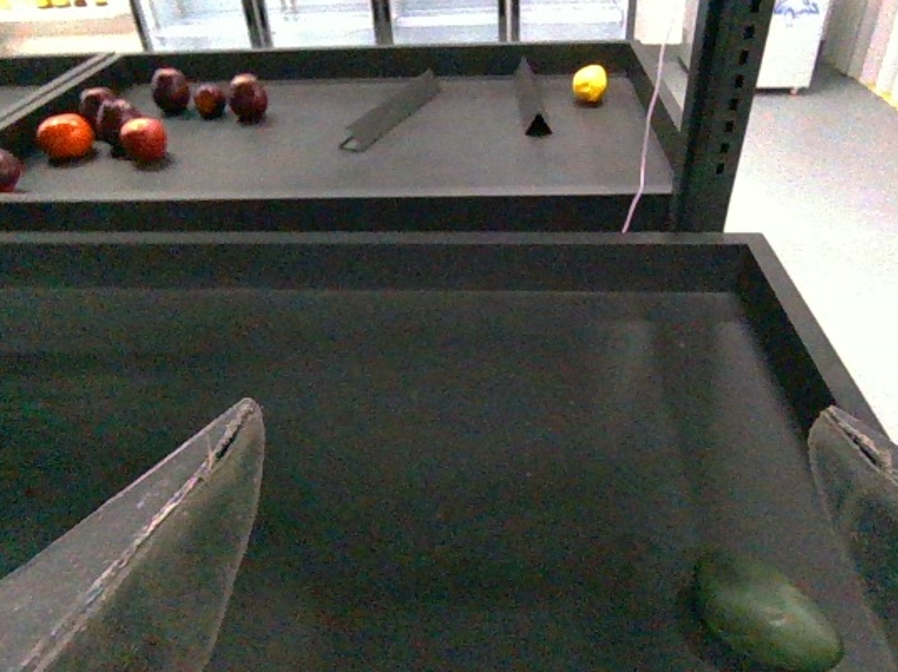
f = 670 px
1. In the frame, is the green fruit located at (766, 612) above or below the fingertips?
Below
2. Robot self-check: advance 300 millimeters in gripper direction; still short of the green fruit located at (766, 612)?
Nope
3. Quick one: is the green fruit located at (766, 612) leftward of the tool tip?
Nope
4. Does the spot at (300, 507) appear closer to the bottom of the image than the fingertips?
Yep
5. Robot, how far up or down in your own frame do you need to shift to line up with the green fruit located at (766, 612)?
Down by 332 millimeters
